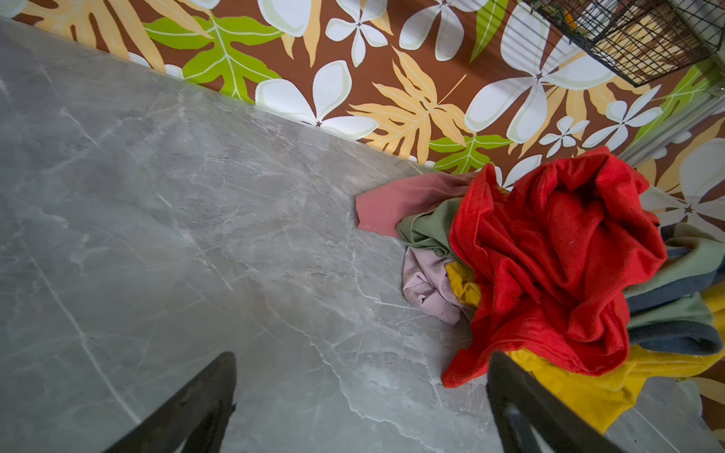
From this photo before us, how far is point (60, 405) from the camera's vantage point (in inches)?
6.19

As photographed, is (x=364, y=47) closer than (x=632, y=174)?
No

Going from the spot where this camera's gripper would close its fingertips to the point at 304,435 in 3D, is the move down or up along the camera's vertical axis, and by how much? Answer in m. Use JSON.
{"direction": "down", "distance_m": 0.104}

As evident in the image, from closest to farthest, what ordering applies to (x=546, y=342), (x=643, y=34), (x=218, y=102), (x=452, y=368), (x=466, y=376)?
(x=546, y=342) → (x=466, y=376) → (x=452, y=368) → (x=218, y=102) → (x=643, y=34)

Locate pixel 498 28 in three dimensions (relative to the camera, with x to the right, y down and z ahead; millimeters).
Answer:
(219, -292, 404)

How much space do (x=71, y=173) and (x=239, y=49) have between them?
0.890 feet

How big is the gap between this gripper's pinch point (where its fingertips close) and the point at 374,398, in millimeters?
174

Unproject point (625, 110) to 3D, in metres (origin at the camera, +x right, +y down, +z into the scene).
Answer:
(0.561, -0.225, 0.537)

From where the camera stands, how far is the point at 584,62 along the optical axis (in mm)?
456

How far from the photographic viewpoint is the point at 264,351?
220 mm

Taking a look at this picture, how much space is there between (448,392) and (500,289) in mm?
117

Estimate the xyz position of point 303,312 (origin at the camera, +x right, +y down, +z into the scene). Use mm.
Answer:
(-58, 83, 254)

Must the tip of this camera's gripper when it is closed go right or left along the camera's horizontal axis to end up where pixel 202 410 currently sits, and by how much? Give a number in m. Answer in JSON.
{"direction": "left", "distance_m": 0.047}

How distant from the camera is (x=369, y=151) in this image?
1.593 ft

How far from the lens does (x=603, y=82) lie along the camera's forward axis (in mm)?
487

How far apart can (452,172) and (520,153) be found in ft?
0.525

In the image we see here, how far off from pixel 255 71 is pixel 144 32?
0.149 metres

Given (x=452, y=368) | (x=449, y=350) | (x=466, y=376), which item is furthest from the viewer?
(x=449, y=350)

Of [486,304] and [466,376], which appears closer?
[466,376]

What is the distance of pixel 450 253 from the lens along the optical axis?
33.3 centimetres

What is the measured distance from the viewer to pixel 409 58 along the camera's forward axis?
425 millimetres

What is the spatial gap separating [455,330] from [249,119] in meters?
0.409

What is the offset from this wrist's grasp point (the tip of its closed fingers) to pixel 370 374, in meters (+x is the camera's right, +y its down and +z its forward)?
(0.010, 0.086, 0.152)

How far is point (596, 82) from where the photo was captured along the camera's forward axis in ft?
1.594

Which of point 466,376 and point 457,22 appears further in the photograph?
point 457,22

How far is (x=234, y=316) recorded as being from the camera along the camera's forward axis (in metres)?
0.226

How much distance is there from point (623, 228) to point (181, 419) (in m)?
0.329
